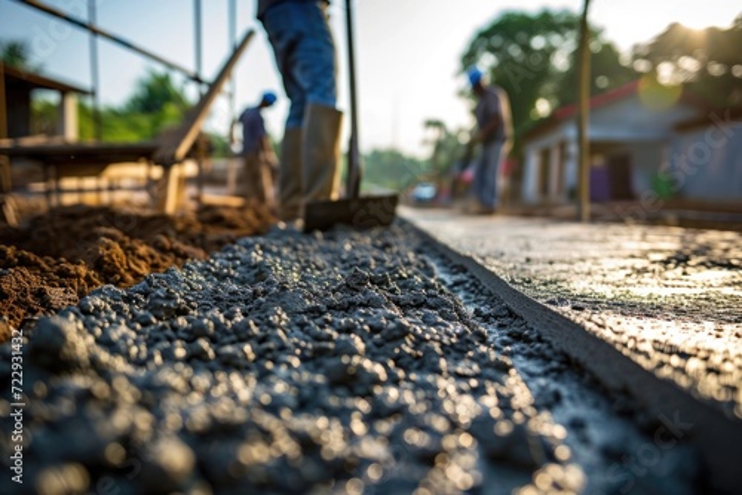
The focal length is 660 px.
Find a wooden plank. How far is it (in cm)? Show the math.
Location: (196, 114)
Edges: (162, 163), (253, 31)
Size in pixels = √((253 − 162)² + (163 − 31)²) = 160 px
Physical size ≈ 88.1 cm
Depth = focal length × physical size / size in pixels = 660 × 88.1 / 160 = 363.4 cm
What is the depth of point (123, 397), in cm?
159.4
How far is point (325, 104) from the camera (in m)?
3.324
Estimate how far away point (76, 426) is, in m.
1.534
